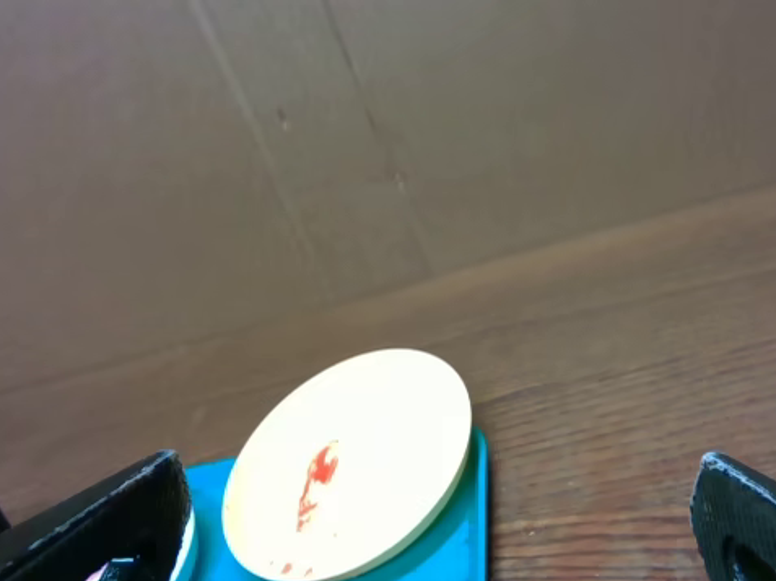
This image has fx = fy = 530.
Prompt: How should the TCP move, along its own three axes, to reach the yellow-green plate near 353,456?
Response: Shift 6.3 cm left, 19.8 cm down and 22.7 cm forward.

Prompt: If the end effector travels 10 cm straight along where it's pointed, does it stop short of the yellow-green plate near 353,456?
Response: yes

